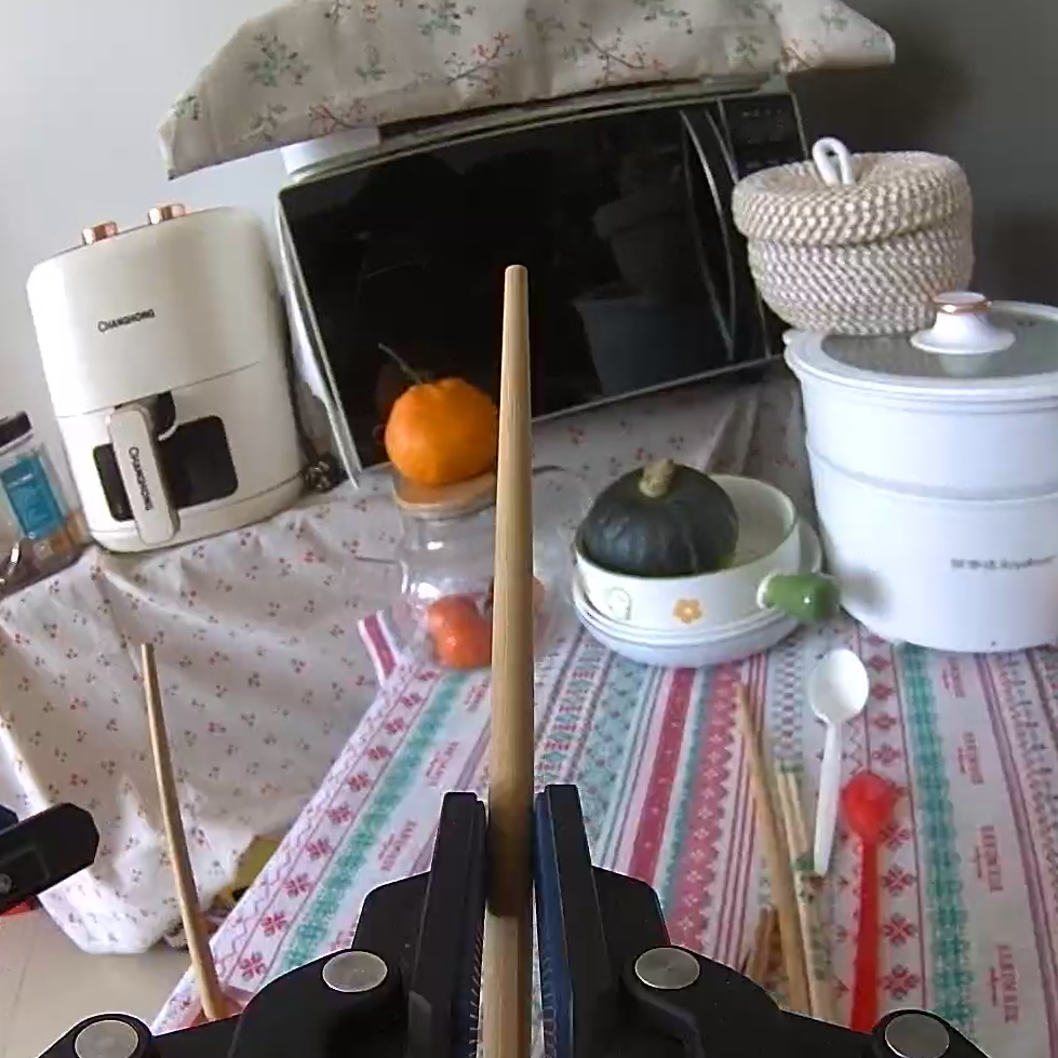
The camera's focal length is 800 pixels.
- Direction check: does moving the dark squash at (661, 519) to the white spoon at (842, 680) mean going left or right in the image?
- Right
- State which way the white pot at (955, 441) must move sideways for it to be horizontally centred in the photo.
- Left
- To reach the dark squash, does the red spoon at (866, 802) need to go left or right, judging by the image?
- Left
